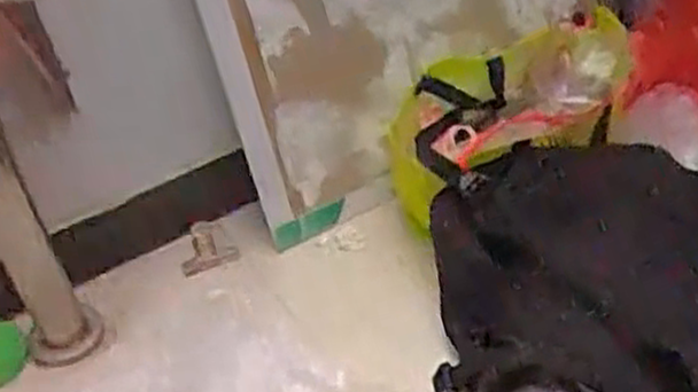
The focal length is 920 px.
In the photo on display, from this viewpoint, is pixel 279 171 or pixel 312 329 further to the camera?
pixel 279 171

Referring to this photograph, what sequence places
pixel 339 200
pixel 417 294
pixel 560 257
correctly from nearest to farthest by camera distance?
pixel 560 257, pixel 417 294, pixel 339 200

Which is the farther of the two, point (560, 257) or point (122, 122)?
point (122, 122)

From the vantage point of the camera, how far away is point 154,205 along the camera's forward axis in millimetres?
1339

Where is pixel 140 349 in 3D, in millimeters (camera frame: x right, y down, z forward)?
(-265, 195, 1172)

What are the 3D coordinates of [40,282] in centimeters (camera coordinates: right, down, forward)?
(-39.6, 11.2, 118.5)

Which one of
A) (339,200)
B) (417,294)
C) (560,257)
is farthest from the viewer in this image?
(339,200)

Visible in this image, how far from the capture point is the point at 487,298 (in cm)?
109.2

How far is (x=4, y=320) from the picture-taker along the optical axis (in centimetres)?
118.7

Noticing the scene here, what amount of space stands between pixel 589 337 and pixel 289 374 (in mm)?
359

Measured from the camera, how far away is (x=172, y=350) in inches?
46.04

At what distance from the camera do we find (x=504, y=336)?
106.2cm

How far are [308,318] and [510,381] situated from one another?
0.295 m

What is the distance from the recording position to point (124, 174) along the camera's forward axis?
131.6 cm

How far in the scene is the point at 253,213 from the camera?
4.388 feet

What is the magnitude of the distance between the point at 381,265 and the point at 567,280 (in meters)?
0.286

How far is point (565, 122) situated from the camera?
1157 millimetres

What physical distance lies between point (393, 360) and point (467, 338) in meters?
0.092

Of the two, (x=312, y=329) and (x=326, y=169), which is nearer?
(x=312, y=329)

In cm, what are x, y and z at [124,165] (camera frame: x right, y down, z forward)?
(-31.8, -4.3, 130.7)

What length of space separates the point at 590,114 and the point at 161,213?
62.3 cm

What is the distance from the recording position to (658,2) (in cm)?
152.8

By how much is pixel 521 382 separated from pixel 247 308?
0.388 metres
